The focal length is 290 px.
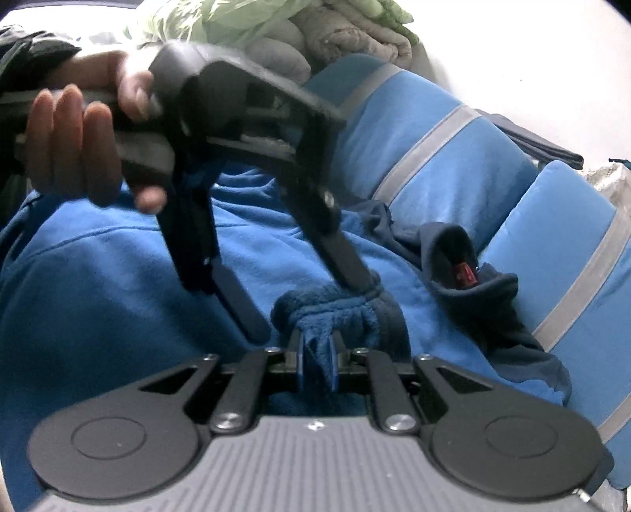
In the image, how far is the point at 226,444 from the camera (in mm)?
49

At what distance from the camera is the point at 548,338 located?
0.328 meters

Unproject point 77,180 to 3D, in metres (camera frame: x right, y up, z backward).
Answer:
(-0.114, 0.042, -0.103)

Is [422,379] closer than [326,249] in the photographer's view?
Yes

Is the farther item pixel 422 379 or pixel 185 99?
pixel 185 99

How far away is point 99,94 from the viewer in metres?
0.109

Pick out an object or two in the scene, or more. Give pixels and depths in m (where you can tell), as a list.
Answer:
- ribbed cuff (335, 311)
- blue fleece (98, 299): 0.156 m

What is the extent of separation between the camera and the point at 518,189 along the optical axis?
1.357 ft

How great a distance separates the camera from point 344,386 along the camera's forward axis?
9.4 cm

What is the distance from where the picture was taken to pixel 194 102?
122mm

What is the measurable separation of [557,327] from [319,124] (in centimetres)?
44.5

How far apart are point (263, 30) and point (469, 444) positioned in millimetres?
704

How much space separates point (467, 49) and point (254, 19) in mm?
712

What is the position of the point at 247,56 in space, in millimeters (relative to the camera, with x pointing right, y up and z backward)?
(-146, 463, -506)

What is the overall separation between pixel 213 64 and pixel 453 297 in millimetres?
327

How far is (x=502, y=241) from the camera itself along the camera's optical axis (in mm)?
408

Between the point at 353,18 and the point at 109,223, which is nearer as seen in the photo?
the point at 109,223

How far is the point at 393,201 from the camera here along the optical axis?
50.9cm
